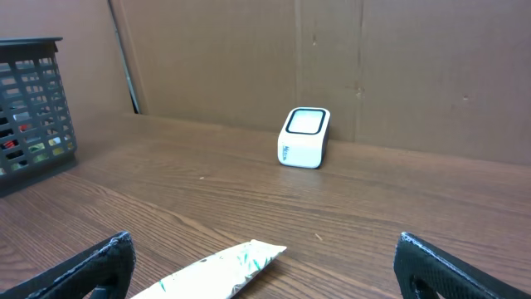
Input: how much distance between gripper fingers and the white barcode scanner
[cm]
Output: 43.9 cm
